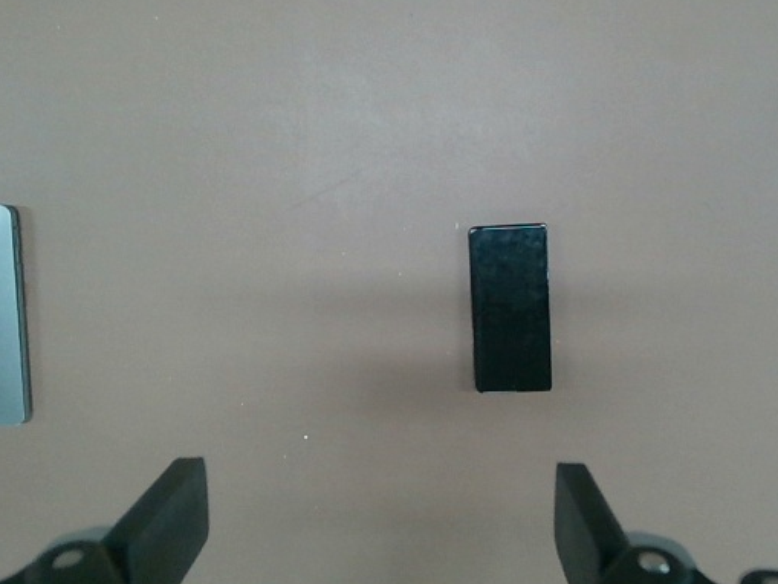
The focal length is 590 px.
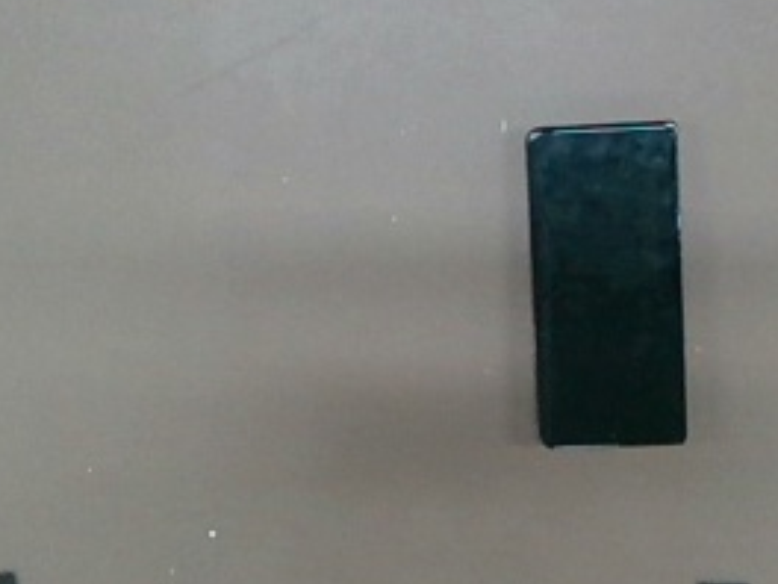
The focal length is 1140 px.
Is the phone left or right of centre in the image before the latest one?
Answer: right
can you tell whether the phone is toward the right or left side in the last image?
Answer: right
